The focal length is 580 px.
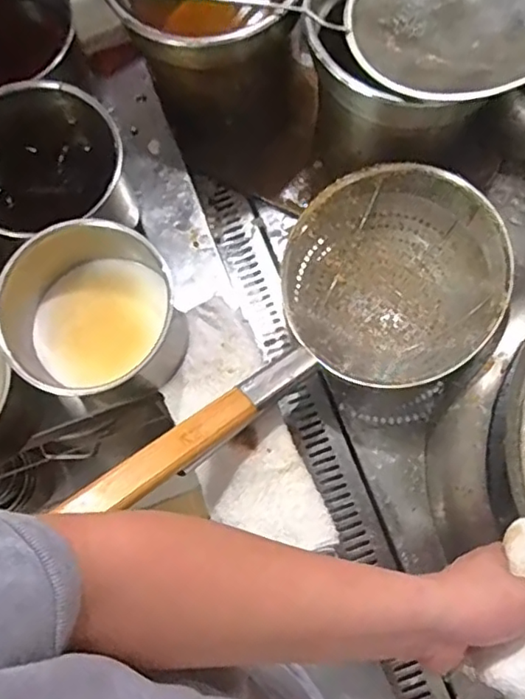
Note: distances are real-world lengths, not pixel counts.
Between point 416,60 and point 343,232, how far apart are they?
0.19 meters

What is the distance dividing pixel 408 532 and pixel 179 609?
0.42m

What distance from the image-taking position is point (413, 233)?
71.1 cm

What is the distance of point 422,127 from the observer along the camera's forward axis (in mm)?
675

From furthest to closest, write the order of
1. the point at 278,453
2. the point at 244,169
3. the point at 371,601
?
the point at 244,169, the point at 278,453, the point at 371,601

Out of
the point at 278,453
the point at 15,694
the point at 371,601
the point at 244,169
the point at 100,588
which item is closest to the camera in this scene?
the point at 15,694

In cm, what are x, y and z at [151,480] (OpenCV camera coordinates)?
(-10.0, 12.0, 52.7)

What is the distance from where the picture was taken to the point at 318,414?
722mm

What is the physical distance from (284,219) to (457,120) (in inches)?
9.67

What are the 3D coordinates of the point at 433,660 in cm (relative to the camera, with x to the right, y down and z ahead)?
(11.4, 20.7, 36.4)

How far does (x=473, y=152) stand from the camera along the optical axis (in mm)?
778

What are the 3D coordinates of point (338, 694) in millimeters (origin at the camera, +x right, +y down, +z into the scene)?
(75, 347, 551)

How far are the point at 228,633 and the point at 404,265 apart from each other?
520 millimetres

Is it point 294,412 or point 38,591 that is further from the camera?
point 294,412

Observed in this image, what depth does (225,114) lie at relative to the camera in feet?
2.57

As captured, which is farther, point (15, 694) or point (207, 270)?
point (207, 270)

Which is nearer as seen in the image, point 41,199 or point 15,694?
point 15,694

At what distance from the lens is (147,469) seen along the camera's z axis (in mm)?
530

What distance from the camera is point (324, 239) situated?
71.9 centimetres

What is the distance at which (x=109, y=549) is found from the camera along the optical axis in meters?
0.30

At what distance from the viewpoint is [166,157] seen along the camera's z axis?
775mm

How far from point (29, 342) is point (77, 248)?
4.43 inches

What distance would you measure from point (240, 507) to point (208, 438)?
0.10 meters
